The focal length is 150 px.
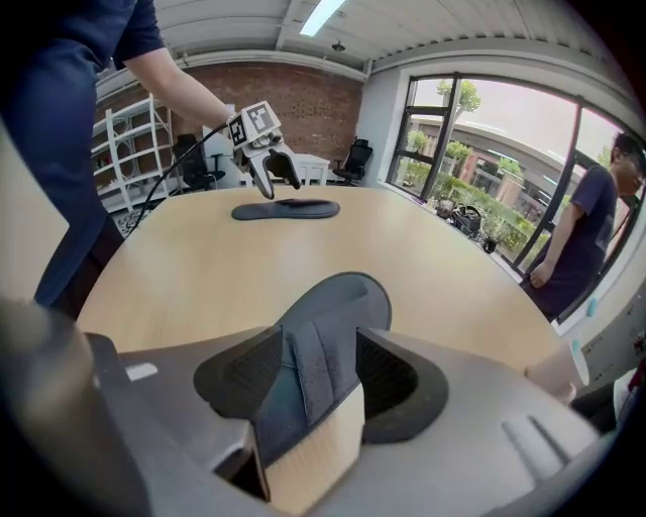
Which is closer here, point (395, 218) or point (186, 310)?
point (186, 310)

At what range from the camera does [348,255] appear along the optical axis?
0.26m

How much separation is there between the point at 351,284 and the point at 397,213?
396 millimetres

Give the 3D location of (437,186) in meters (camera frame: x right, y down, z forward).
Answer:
(1.816, -1.036, 1.900)

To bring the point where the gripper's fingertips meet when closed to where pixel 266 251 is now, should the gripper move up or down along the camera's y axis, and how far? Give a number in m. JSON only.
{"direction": "up", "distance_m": 0.054}

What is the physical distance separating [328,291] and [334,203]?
0.28 meters

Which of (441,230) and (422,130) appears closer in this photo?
(441,230)

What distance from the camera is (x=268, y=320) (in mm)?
153

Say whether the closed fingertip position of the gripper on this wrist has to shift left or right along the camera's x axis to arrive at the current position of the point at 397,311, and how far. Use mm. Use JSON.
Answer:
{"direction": "right", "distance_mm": 108}

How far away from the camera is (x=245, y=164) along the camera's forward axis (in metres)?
0.29

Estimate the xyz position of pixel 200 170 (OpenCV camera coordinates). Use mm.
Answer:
(-1722, -1182, 1659)

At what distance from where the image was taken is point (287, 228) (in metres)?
0.30

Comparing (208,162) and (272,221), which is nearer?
(272,221)

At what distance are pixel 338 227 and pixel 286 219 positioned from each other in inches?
4.75

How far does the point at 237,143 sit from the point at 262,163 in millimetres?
67

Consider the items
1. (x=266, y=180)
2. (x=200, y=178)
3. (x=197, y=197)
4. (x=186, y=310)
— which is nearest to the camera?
(x=186, y=310)

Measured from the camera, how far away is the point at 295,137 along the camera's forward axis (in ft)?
8.66

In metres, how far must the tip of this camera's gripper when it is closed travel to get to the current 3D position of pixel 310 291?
0.07

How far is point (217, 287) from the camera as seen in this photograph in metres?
0.17

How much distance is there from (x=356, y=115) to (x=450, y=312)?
4043 mm

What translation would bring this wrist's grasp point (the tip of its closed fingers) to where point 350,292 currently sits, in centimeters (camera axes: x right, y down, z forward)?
(4.2, -0.6, 6.6)

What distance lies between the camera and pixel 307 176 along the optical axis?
1.83 metres

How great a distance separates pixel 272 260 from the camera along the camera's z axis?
0.23 metres

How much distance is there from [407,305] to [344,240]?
0.531ft

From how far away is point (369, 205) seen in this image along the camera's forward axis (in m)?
0.48

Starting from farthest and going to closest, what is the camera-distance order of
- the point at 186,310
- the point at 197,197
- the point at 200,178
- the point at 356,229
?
the point at 200,178 → the point at 197,197 → the point at 356,229 → the point at 186,310

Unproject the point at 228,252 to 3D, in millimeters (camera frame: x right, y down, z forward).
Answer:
(-153, 0, 227)
